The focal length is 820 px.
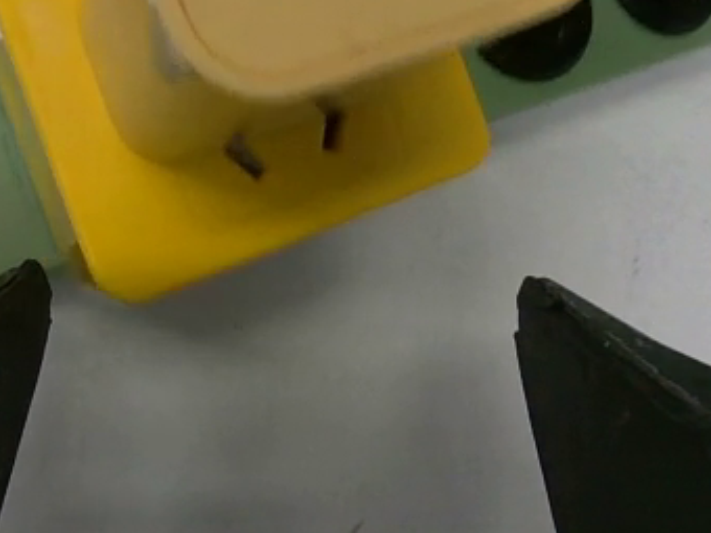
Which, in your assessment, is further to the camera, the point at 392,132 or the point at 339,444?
the point at 339,444

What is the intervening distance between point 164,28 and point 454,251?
0.160m

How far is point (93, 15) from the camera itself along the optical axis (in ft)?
0.283

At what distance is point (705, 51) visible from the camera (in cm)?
25.1

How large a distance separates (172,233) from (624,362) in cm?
5.8

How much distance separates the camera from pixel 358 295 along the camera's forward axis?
0.204m

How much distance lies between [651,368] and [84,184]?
72 millimetres

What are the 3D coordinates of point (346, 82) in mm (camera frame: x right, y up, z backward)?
(-1, 15, -65)

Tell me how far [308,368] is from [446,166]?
0.096m

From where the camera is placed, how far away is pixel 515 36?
0.622 feet

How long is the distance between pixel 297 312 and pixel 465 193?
56 mm

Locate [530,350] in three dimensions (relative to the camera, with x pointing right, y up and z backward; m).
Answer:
(0.030, -0.014, -0.144)

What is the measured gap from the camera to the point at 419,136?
0.368 ft

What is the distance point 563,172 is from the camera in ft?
0.750

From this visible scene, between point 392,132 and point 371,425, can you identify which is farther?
point 371,425

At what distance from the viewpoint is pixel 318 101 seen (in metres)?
0.099

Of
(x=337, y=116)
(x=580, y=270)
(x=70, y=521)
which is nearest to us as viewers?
(x=337, y=116)

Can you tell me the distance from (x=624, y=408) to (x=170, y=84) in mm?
65

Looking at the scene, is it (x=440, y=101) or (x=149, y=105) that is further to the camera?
(x=440, y=101)

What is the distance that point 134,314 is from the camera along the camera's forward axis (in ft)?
0.601

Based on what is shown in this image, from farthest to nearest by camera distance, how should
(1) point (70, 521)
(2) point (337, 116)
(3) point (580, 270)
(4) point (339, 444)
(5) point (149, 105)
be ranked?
(3) point (580, 270) > (4) point (339, 444) > (1) point (70, 521) > (2) point (337, 116) > (5) point (149, 105)

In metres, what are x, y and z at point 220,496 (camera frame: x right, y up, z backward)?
(-0.031, -0.052, -0.189)

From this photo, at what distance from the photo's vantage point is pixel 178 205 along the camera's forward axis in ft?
0.326
